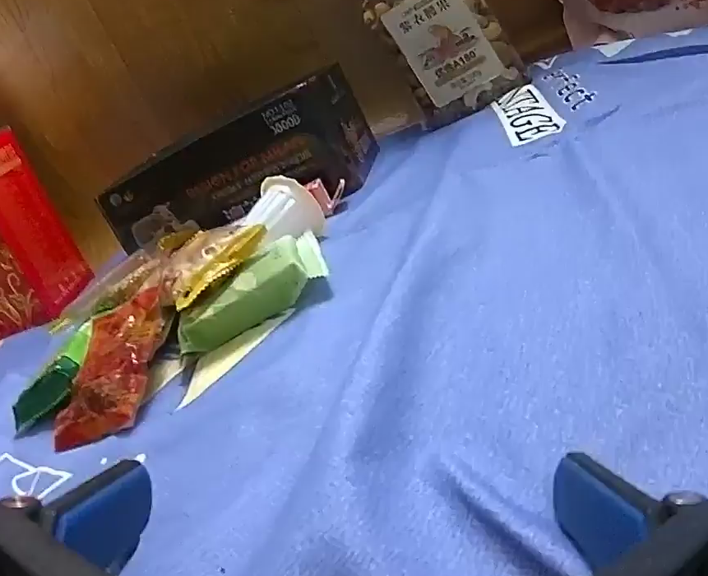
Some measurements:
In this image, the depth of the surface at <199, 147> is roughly 0.387 m.
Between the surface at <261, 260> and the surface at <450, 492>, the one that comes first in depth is the surface at <450, 492>.
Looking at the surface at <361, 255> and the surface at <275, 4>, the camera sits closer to the surface at <361, 255>.
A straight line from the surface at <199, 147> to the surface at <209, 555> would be 0.287 m long.
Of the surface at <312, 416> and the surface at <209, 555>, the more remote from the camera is the surface at <312, 416>.
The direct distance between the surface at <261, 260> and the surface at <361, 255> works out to 0.049 m.
